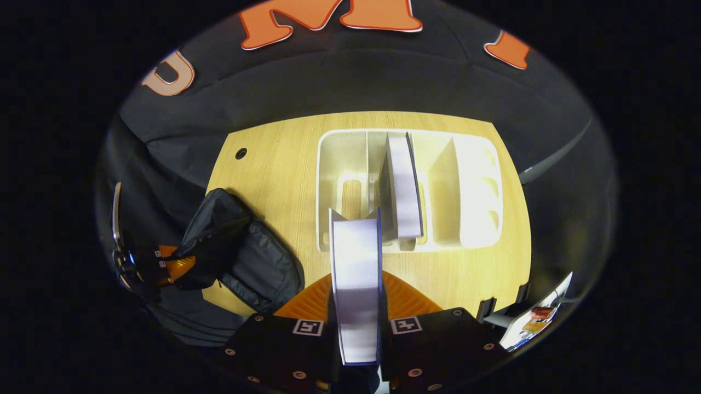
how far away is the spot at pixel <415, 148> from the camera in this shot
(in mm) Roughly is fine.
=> 325
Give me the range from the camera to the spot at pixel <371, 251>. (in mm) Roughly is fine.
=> 118
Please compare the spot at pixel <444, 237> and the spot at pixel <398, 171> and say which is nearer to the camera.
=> spot at pixel <398, 171>
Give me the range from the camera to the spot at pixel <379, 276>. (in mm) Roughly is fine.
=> 113
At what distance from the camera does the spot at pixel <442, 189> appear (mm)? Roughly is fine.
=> 347
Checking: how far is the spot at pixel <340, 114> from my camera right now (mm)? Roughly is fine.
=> 538
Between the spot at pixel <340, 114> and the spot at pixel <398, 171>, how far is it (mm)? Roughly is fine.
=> 440
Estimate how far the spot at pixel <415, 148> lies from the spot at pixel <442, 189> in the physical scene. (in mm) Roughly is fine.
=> 116
